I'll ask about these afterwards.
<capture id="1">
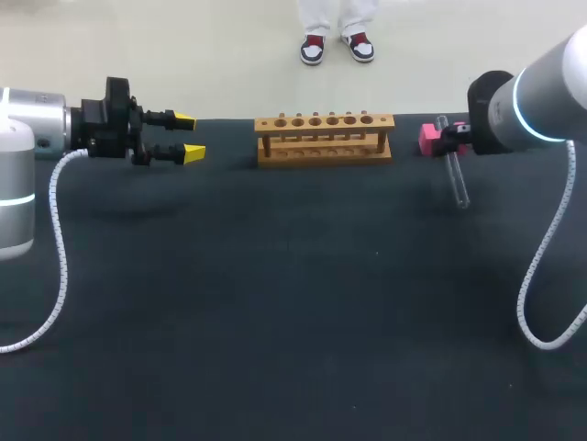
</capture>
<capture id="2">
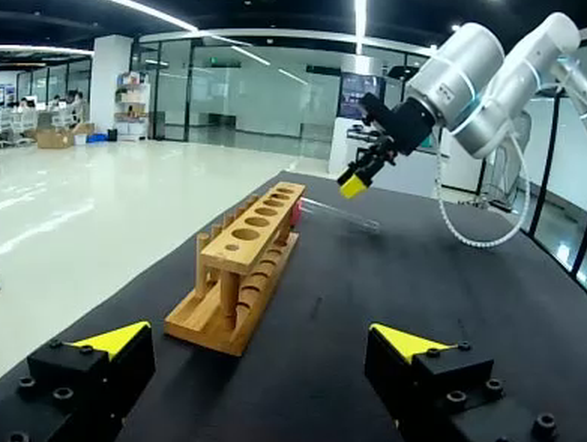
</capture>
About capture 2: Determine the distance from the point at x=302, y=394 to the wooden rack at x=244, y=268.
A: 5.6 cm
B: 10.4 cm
B
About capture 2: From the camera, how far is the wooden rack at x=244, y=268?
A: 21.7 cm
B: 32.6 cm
A
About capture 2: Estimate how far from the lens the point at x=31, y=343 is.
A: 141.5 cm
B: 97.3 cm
B
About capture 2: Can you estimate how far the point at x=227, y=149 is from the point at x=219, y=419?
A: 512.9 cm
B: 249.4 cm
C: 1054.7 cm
A
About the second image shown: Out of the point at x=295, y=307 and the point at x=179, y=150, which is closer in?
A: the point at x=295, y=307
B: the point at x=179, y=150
A
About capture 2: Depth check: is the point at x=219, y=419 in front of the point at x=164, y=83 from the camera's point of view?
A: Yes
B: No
A
